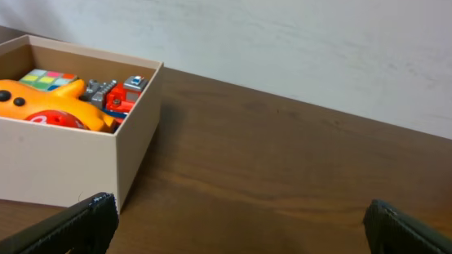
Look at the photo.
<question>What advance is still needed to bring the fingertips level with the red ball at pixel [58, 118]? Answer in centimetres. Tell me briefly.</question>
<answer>Looks like 15.3 cm.</answer>
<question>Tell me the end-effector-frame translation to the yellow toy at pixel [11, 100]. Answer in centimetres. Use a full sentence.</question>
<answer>It's 23.5 cm to the left, 2.2 cm down and 18.1 cm forward.</answer>
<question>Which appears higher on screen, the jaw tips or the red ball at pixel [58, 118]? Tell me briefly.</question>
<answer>The red ball at pixel [58, 118] is higher in the image.</answer>
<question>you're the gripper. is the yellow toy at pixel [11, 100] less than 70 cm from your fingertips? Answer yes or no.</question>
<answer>yes</answer>
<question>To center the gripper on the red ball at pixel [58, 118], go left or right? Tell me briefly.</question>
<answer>Left!</answer>
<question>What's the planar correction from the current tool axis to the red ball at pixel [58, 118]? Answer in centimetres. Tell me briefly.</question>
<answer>You'd move 17.0 cm to the left and 2.9 cm down.</answer>
